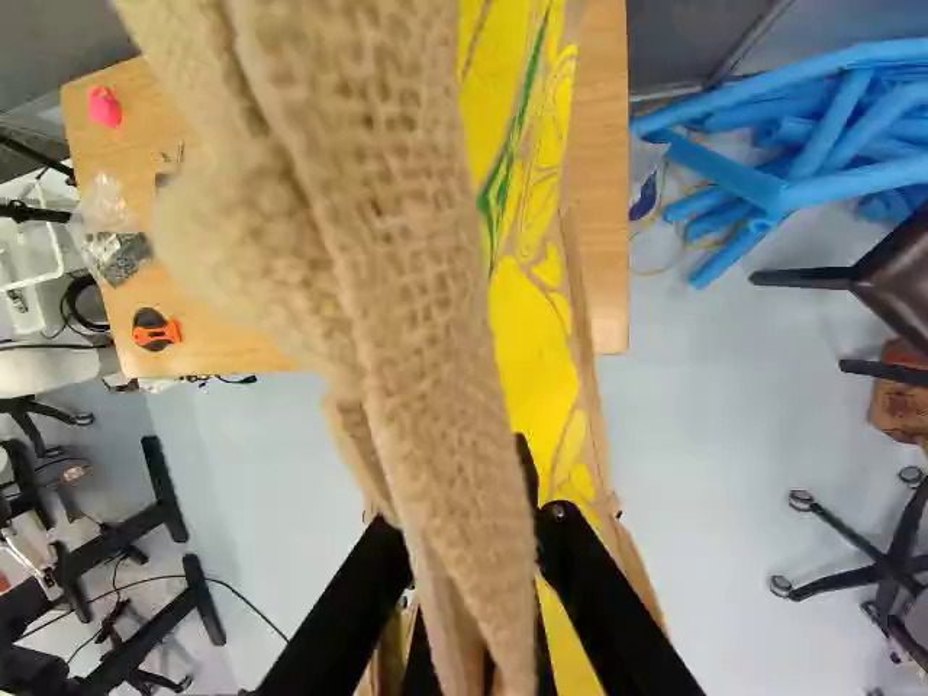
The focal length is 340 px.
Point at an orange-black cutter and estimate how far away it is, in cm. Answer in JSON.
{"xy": [155, 332], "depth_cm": 70.6}
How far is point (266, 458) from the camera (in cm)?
161.6
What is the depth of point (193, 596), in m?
1.797
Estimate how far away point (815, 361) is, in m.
1.174
